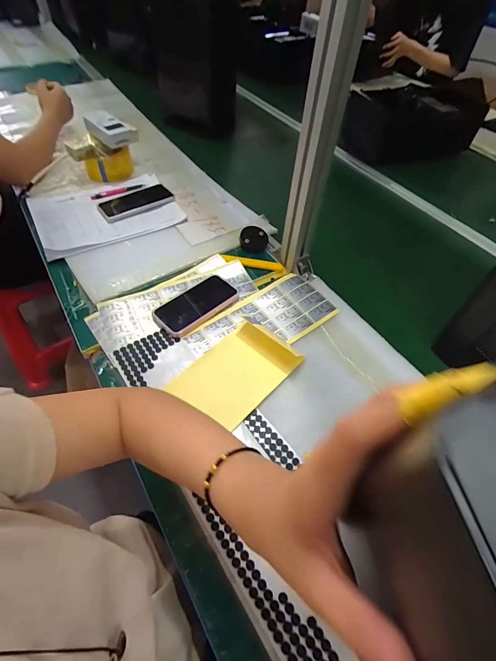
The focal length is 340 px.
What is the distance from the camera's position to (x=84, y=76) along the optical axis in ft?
4.851

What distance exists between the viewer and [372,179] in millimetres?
906

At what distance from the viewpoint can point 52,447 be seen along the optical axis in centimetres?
27.0

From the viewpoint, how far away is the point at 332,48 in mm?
405

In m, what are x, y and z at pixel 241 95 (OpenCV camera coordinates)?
(-0.022, -0.844, 1.224)

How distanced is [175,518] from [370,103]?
3.870 feet

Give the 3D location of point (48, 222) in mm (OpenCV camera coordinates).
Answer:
(-422, -230, 723)

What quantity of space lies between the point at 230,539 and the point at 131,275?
48.4cm

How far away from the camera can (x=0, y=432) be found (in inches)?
10.06

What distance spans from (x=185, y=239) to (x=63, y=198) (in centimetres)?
33.3

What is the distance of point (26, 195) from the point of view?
31.52 inches

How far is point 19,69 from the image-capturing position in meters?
1.271

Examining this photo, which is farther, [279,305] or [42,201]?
[42,201]

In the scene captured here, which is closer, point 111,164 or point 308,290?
point 308,290

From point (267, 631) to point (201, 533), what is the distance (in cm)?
11.5

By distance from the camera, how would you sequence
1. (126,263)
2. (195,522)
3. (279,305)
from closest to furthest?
(195,522), (279,305), (126,263)

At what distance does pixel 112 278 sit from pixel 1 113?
91.1 cm

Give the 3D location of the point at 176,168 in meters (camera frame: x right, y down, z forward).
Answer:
(-0.184, -0.419, 0.882)

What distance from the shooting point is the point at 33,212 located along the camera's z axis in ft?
2.413

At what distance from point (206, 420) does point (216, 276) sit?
0.381 m

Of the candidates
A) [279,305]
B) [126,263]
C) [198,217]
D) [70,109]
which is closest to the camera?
[279,305]

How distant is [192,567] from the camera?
389 mm
